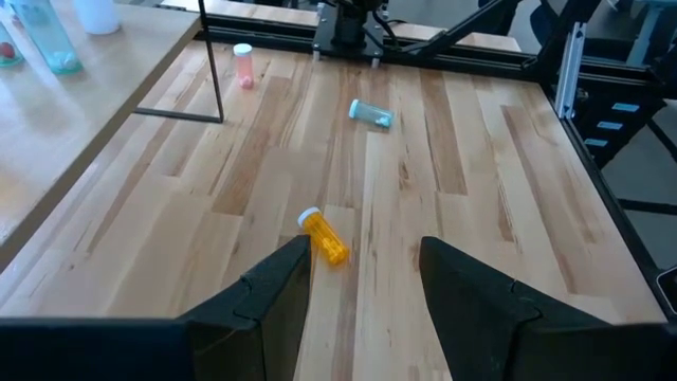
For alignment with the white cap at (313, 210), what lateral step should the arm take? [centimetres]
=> left by 3.9 cm
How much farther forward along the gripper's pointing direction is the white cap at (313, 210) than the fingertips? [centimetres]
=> 23.6 cm
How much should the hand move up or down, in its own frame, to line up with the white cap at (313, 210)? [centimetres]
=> down by 8.4 cm
